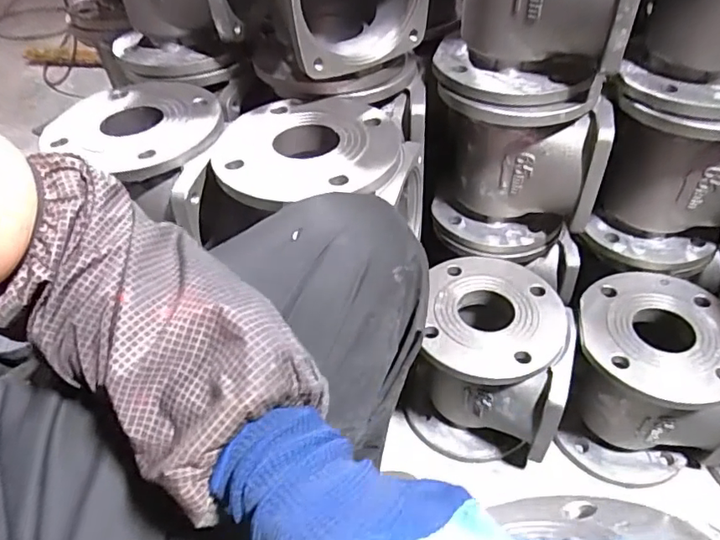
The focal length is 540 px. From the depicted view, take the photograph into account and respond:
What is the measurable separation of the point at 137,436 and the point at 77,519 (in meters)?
0.09

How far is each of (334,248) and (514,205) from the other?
384 millimetres

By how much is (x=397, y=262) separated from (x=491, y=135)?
314mm

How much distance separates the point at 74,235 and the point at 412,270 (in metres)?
0.20

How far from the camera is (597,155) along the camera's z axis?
0.56 metres

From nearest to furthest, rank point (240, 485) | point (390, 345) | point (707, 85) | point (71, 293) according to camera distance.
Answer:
point (240, 485) < point (71, 293) < point (390, 345) < point (707, 85)

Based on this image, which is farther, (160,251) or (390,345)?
(390,345)

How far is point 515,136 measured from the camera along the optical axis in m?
0.59

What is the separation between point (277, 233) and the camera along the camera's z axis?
35.3cm

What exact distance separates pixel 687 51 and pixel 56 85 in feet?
5.18

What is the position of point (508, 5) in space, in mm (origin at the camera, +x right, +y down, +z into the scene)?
(142, -252, 512)

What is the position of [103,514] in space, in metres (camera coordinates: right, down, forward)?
(-0.143, 0.136, 0.306)

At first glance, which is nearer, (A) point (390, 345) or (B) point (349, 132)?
(A) point (390, 345)

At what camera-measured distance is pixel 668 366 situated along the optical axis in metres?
0.55

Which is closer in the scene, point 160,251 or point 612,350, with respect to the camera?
point 160,251

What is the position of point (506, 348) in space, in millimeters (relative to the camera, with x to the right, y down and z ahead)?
(159, 85, 581)

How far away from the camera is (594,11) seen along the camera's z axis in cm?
47.7

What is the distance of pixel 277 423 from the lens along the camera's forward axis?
0.776 feet

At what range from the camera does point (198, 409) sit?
0.24 metres

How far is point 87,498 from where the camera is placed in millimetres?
307

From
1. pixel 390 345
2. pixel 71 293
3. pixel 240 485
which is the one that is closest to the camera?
pixel 240 485

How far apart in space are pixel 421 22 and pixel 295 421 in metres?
0.45

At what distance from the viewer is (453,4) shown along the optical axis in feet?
2.21
